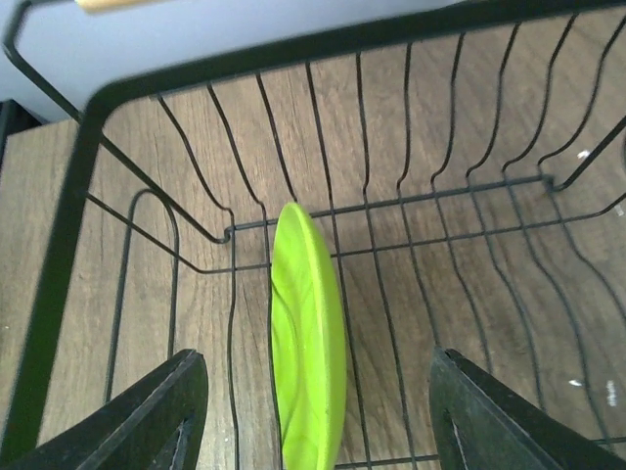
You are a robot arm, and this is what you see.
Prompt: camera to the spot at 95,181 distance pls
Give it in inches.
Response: Somewhere near 14.9 inches.

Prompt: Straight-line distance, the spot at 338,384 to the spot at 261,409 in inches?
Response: About 4.7 inches, straight-line.

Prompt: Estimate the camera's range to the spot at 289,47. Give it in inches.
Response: 7.5 inches from the camera.

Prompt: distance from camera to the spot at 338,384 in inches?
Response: Maybe 6.7 inches.

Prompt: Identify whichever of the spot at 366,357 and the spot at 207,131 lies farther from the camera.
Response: It's the spot at 207,131.

